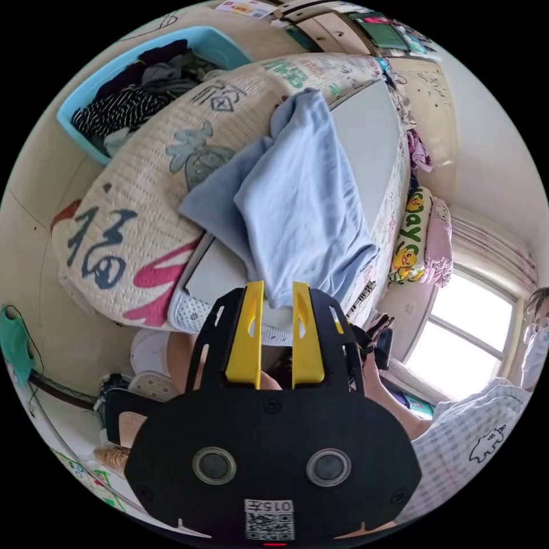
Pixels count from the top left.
Q1. How far off is the point at (201, 314) from whoever took this picture in centimeters? Answer in a sentence.
A1. The distance from the camera to the point at (201, 314) is 18.6 centimetres.

Q2. Compute the depth of the point at (385, 221) in camera coordinates. (Unit: centimeters) Answer in a sentence.
A2. Measured from the camera, the point at (385, 221) is 65.8 centimetres away.

Q3. So is the point at (308, 341) further from the camera than 3 centimetres, would you say? (Y/N)
A3. Y

Q4. Tell me the distance between the point at (173, 324) and the point at (385, 221). (Unit: centimeters) Answer in a sentence.
A4. Taking depth into account, the point at (173, 324) and the point at (385, 221) are 89.1 centimetres apart.

Q5. Looking at this photo, would you say the point at (376, 239) is nearer to the camera than the point at (173, 324)? (Y/N)
A5. N

Q6. Need to know how much deeper the point at (198, 231) is than the point at (233, 302). (Unit: centimeters) Answer in a sentence.
A6. Taking the point at (233, 302) as the reference, the point at (198, 231) is farther away by 6.2 centimetres.

